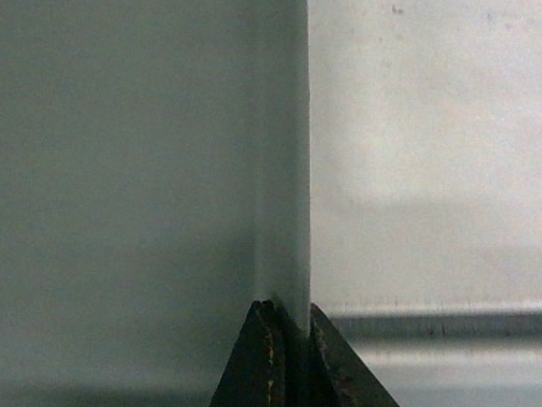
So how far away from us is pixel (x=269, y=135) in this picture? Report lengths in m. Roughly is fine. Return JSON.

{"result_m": 0.11}

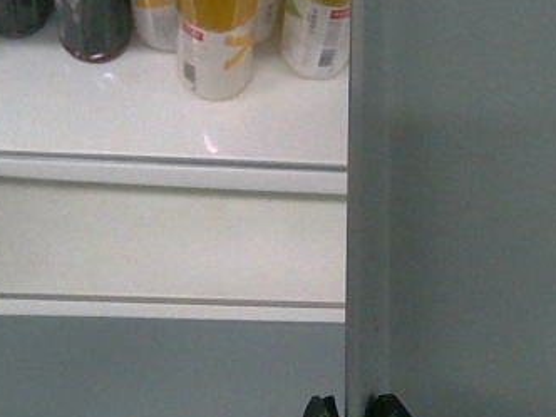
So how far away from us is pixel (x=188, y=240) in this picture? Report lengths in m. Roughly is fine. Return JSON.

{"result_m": 0.84}

